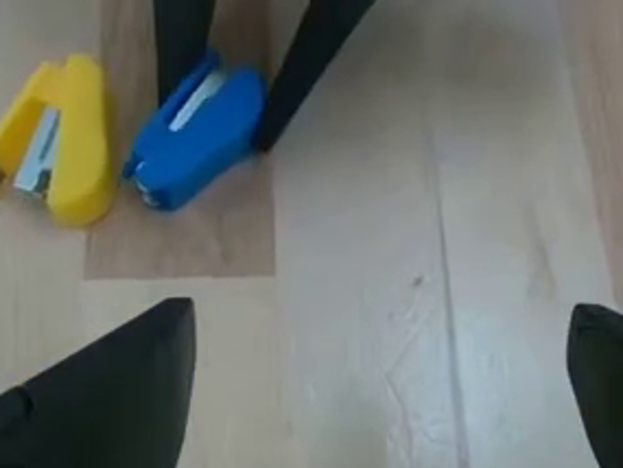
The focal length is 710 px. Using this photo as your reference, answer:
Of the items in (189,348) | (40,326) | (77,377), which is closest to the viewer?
(77,377)

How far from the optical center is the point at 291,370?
0.170 meters

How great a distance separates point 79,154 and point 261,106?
4.4 centimetres

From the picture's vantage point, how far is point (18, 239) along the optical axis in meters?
0.173

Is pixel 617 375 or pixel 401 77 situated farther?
pixel 401 77

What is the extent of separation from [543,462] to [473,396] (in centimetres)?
2.2

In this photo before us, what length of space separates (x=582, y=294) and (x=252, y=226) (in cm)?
8.7

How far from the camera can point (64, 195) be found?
161mm

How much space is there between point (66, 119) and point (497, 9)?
0.416 ft

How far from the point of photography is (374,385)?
171 millimetres

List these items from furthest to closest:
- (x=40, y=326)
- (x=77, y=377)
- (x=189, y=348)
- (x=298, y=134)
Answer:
(x=298, y=134), (x=40, y=326), (x=189, y=348), (x=77, y=377)

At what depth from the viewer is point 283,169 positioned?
0.610 feet

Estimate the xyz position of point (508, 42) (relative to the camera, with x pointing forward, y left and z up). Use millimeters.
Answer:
(205, -57, 56)

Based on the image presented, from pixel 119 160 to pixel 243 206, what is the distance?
3.4 centimetres

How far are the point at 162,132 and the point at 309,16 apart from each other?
4.3 centimetres

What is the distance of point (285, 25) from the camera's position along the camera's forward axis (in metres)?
0.199

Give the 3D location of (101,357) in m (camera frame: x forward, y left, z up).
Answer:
(0.085, 0.025, -0.014)

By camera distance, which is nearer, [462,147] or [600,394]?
[600,394]

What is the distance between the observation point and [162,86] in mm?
173

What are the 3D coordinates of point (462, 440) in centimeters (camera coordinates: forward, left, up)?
(16.9, -3.6, -4.9)

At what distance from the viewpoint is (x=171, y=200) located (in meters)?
0.170

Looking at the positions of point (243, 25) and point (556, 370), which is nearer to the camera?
point (556, 370)

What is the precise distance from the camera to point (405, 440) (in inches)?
6.62
